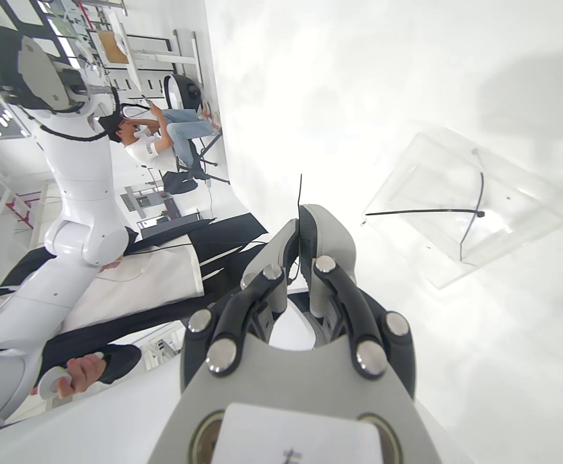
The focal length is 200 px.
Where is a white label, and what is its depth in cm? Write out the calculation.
Location: (255, 434)
Endpoints: (219, 433), (378, 433)
Apparent span = 378 − 219 = 159 px
Actual span ≈ 3.7 cm
Distance = focal length × actual span ÷ apparent span = 200 × 3.7 ÷ 159 = 4.7 cm
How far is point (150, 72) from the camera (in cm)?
247.2
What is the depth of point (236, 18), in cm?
32.2
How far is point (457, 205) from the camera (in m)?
0.165
